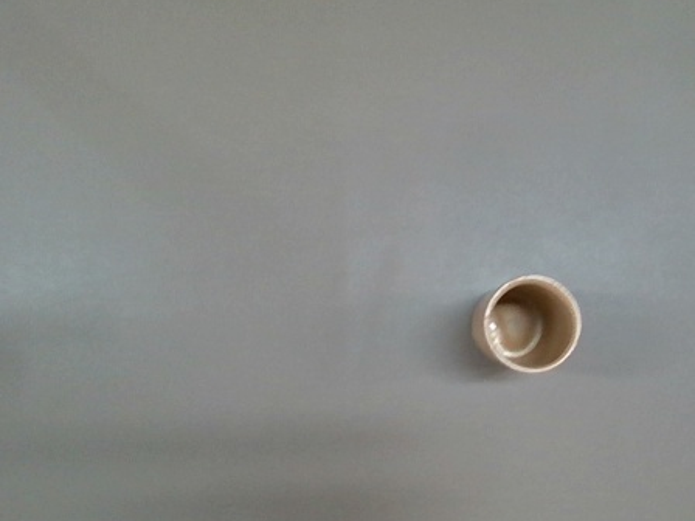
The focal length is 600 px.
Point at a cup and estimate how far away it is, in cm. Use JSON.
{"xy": [525, 323], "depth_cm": 61.4}
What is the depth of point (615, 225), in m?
0.62
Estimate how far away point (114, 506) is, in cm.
62.8
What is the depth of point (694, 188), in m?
0.62
